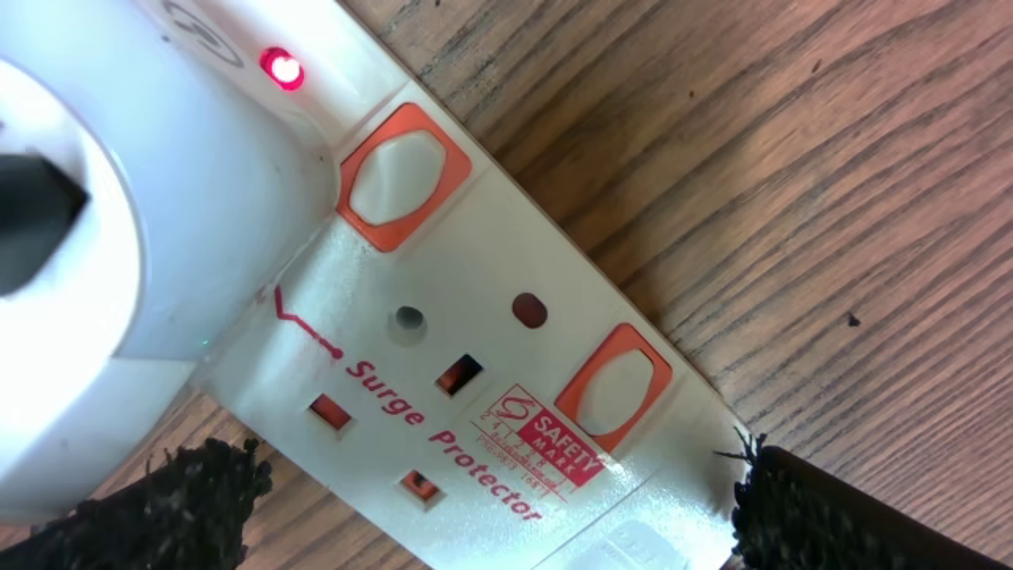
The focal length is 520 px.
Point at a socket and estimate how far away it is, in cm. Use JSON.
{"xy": [477, 372], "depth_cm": 9.0}
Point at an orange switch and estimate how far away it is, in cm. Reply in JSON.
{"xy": [404, 176], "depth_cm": 8.2}
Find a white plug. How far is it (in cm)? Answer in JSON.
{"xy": [111, 238], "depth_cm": 4.8}
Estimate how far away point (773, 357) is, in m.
0.119
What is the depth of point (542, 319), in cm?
9.0
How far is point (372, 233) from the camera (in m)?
0.083
